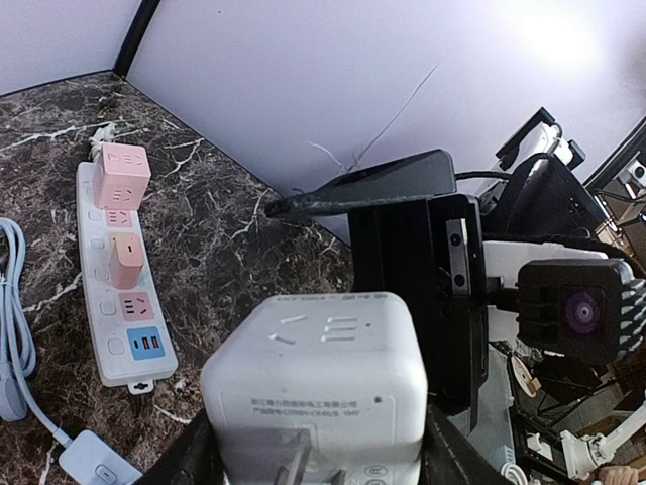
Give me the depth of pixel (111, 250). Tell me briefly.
13.5 inches or so.

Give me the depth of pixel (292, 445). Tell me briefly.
3.1 inches or so.

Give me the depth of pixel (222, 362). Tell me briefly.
3.2 inches or so.

